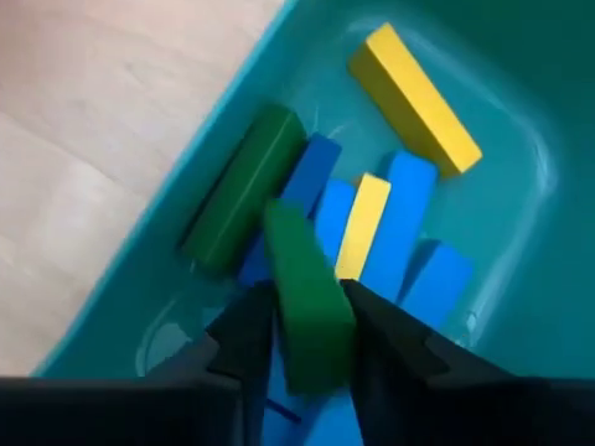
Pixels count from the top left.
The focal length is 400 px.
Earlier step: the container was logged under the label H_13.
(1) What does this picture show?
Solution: A dark gripper holds a green block over a teal bin containing blue, yellow and green blocks.
(2) Report the depth value at the spot at pixel (265,36). (Unit: mm) Roughly is fine.
Solution: 117 millimetres.
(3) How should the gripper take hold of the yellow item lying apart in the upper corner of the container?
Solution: Across its narrow sides
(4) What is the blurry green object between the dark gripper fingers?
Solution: A green block
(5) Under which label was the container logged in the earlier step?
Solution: The container was logged under the label H_13.
(6) Distance of the green block @ (304,291) from the lens in mm? Roughly is fine.
Solution: 91 millimetres.
(7) Which is further into the scene, the spot at pixel (352,306) or the spot at pixel (591,24)?
Solution: The spot at pixel (591,24).
